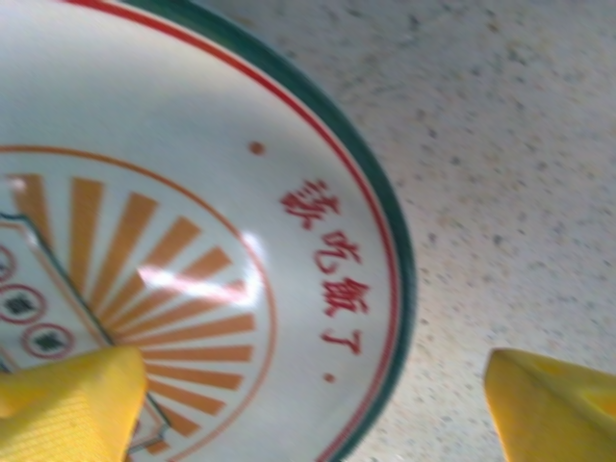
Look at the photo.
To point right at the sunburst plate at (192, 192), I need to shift 1.2 inches to the left and 1.5 inches up.
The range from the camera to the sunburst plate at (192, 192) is 3.8 inches.
